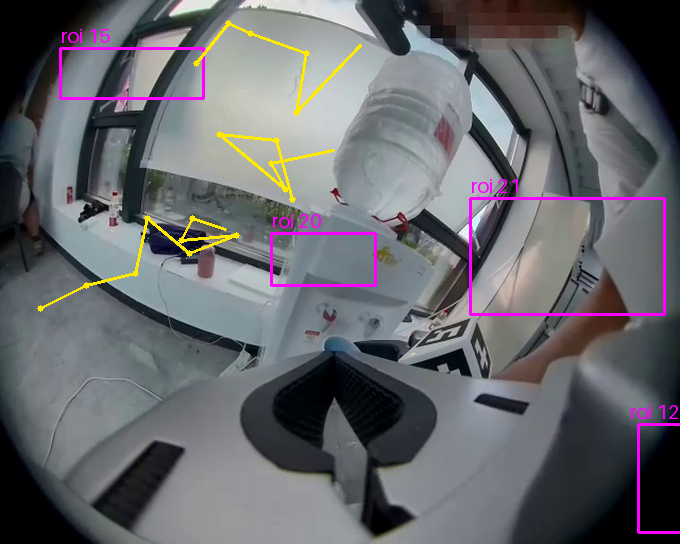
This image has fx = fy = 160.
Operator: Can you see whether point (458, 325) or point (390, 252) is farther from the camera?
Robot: point (390, 252)
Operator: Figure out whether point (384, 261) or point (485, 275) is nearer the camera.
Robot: point (384, 261)
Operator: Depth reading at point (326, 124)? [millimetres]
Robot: roughly 656 millimetres
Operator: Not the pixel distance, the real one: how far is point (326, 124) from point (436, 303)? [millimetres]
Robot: roughly 1655 millimetres
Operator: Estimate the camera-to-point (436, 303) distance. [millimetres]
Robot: roughly 1407 millimetres
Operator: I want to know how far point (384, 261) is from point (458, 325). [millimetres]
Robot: roughly 158 millimetres
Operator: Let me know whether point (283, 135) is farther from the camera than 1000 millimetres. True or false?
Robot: false
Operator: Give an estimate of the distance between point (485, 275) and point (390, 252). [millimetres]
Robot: roughly 1399 millimetres
